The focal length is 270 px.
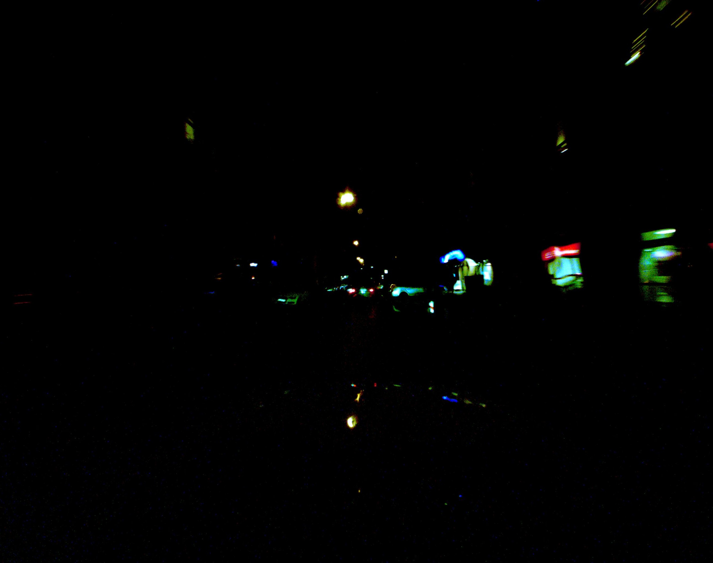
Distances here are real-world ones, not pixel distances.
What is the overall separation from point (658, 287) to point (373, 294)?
1504cm

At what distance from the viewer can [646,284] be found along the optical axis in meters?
10.2

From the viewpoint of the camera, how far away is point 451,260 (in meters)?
32.7

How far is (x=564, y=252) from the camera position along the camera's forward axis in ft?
46.9

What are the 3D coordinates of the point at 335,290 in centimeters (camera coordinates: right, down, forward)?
(-407, 169, 4118)

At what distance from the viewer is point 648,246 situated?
10106mm

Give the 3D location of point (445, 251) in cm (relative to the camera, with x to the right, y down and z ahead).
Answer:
(1314, -439, 4184)

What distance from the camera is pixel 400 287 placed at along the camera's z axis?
71.3ft

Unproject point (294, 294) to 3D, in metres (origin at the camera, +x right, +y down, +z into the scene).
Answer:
(-4.47, 0.99, 17.86)

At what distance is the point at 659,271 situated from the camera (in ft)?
32.8

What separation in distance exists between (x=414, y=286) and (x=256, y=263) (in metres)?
12.8

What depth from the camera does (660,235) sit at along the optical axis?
31.9 ft

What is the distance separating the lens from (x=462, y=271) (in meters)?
26.8

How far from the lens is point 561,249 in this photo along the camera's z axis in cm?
1450
